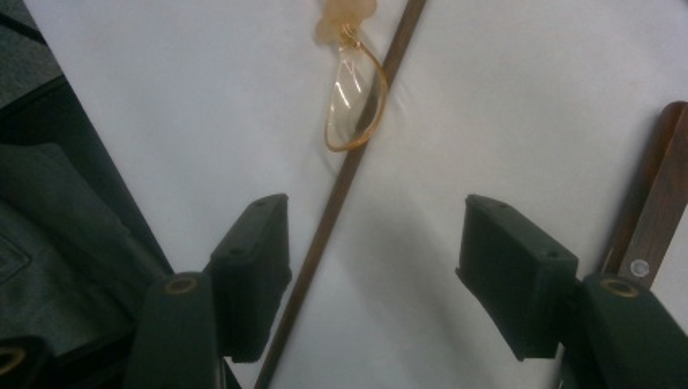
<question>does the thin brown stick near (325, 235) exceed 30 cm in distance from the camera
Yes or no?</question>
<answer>no</answer>
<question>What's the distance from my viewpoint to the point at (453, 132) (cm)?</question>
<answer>13.5 cm</answer>
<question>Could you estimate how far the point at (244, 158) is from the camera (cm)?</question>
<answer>13.9 cm</answer>
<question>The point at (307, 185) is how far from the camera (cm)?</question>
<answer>13.7 cm</answer>
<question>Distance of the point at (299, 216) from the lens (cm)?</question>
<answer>13.6 cm</answer>
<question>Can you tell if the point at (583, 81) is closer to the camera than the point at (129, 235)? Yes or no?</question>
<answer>yes</answer>
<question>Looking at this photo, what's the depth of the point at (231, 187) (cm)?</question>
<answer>13.9 cm</answer>
